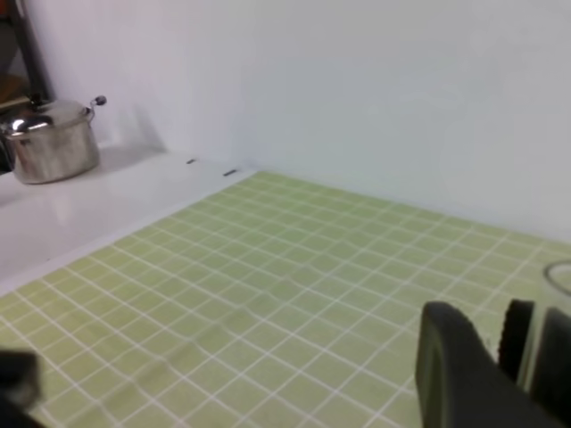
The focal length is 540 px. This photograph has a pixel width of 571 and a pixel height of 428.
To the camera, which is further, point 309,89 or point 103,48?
point 103,48

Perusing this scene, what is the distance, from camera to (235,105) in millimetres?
1038

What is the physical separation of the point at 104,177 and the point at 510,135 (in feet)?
2.625

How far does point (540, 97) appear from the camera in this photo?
25.75 inches

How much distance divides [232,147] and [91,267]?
1.367 ft

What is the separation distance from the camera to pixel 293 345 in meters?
0.581

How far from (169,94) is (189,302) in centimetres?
63.2

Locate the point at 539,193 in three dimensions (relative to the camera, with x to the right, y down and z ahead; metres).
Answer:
(0.339, -0.046, 0.705)

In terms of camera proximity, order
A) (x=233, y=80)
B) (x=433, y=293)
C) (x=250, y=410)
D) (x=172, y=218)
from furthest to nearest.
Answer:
(x=233, y=80) → (x=172, y=218) → (x=433, y=293) → (x=250, y=410)

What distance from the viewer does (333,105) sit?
2.878 feet

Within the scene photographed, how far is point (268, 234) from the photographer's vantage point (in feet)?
2.691

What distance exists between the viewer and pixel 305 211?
880 millimetres

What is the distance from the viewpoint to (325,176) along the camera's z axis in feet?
3.134

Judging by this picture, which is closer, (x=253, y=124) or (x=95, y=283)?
(x=95, y=283)

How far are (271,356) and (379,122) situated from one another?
42.5 cm

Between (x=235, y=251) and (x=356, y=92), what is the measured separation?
1.005ft

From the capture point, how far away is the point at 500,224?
0.757m

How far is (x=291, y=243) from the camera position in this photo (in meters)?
0.788

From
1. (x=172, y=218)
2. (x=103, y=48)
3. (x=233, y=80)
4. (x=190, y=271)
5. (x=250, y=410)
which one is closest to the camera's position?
(x=250, y=410)

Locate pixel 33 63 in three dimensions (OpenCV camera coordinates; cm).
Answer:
(-70.0, -47.9, 158.2)

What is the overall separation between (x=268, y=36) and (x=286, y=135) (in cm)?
17.0

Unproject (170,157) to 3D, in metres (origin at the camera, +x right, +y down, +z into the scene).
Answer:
(-0.236, -0.162, 1.222)

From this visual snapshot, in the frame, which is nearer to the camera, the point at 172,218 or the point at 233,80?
the point at 172,218
